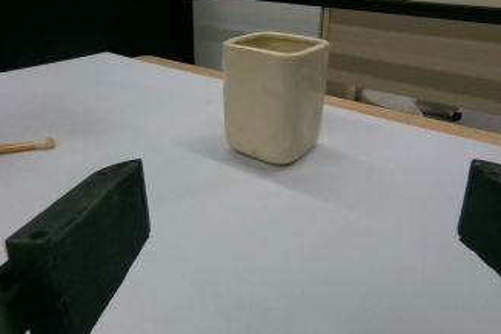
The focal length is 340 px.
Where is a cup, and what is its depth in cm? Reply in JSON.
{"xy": [274, 62], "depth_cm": 26.6}
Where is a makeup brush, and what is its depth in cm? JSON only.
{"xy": [46, 143], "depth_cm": 33.1}
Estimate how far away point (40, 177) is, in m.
0.288
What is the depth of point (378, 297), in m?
0.193
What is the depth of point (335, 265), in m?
0.214
